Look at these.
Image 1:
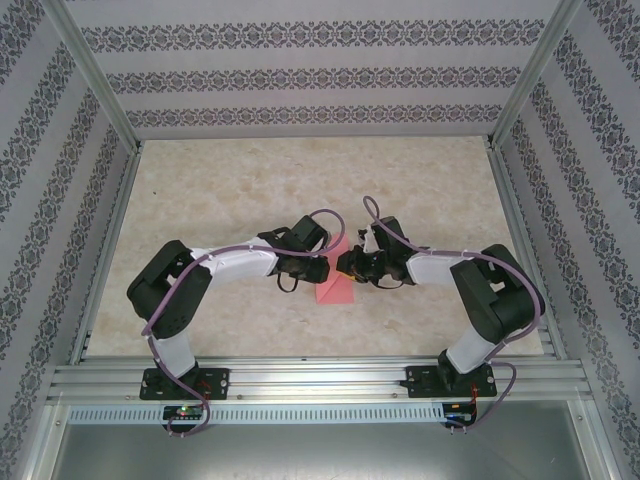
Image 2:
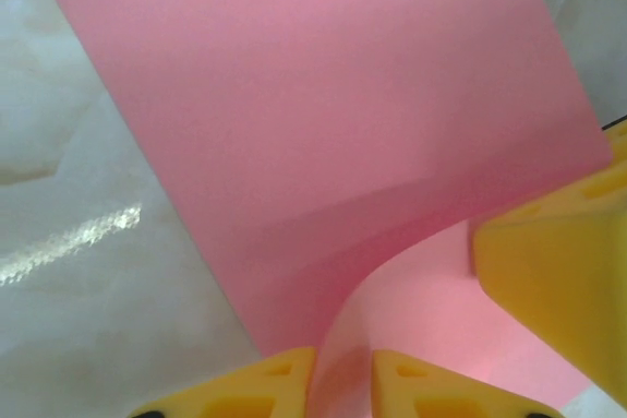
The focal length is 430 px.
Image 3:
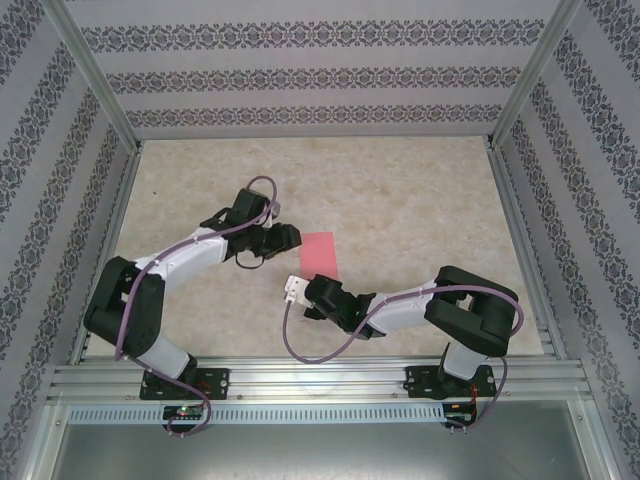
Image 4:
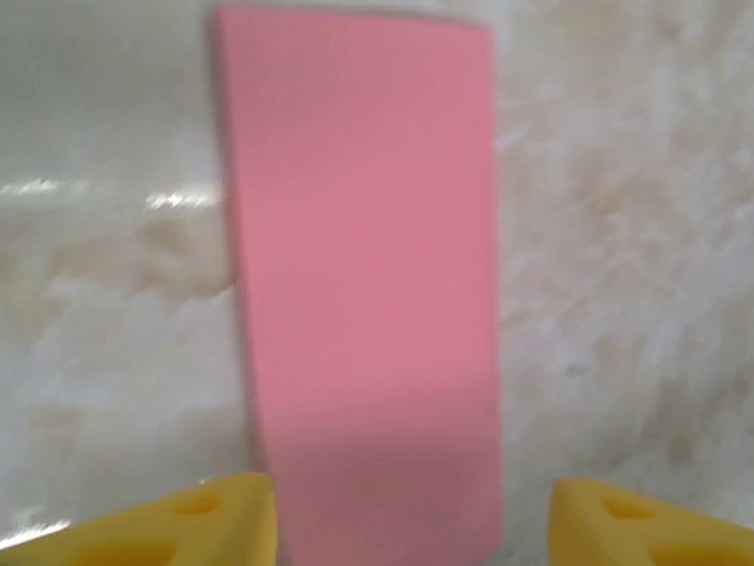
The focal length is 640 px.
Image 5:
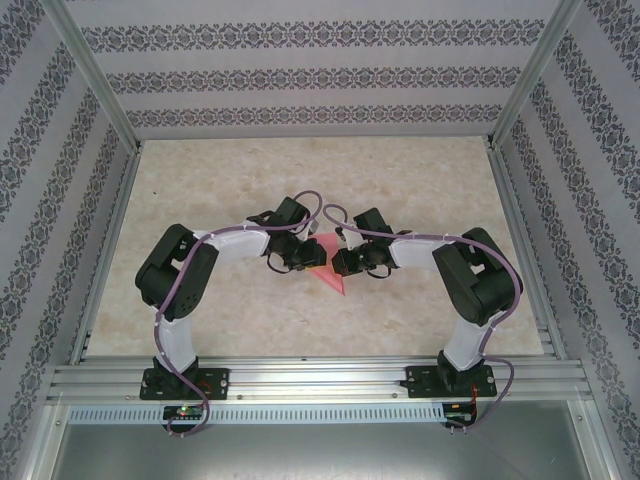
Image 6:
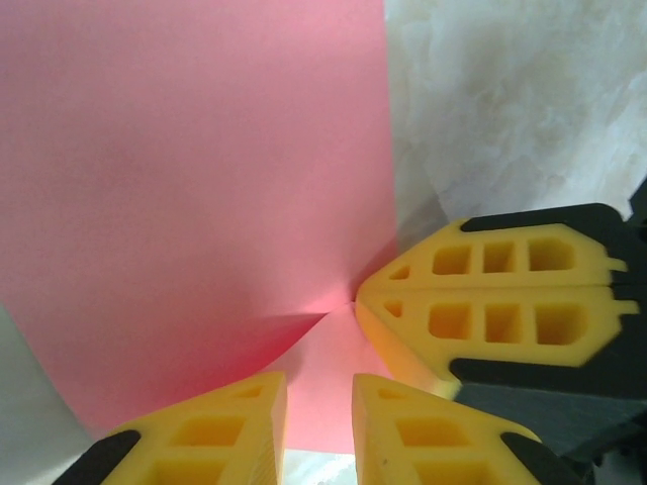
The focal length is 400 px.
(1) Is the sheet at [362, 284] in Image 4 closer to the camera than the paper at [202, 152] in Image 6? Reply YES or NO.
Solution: NO.
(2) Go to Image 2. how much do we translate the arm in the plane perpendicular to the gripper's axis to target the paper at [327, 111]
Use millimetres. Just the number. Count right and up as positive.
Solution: (-5, 47)
